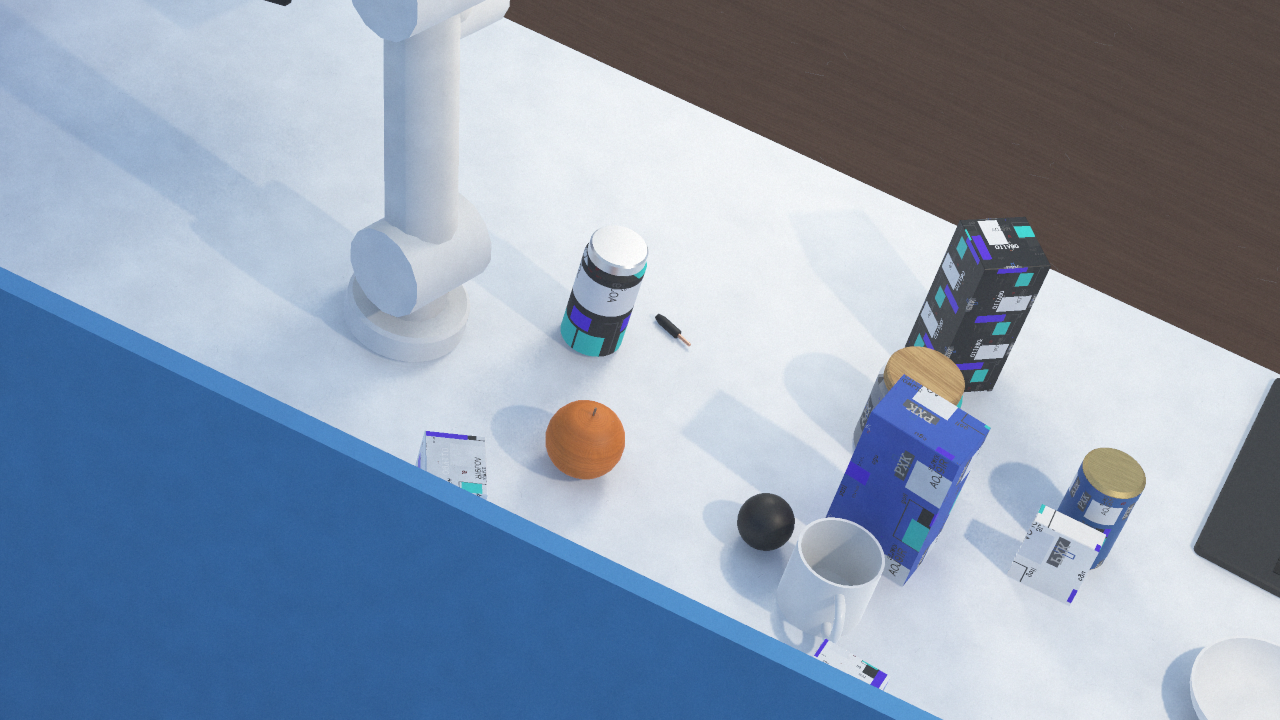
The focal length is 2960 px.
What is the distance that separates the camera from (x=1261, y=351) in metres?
4.316

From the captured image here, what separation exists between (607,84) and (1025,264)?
23.00 inches

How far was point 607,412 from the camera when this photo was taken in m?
2.893

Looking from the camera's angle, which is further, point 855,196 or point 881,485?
point 855,196

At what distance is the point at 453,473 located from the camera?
2770 millimetres

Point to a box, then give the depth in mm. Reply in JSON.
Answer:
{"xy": [1056, 554], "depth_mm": 2921}

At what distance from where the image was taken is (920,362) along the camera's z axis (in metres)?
2.979

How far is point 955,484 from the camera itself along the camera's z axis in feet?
9.316

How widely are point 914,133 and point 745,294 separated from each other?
1376 mm

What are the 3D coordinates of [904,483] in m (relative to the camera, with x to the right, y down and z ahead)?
(0.254, 0.119, 2.842)

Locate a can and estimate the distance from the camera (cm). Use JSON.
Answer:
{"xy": [1104, 494], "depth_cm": 290.9}

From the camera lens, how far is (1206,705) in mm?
2901

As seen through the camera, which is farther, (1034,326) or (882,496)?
(1034,326)

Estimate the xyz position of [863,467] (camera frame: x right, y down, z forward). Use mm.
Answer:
(216, 104, 2860)

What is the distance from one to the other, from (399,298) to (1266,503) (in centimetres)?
93.8

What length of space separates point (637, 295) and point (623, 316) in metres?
0.119

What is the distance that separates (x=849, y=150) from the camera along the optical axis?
4.406m

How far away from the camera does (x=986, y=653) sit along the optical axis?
288.9cm

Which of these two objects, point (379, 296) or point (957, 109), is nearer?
point (379, 296)
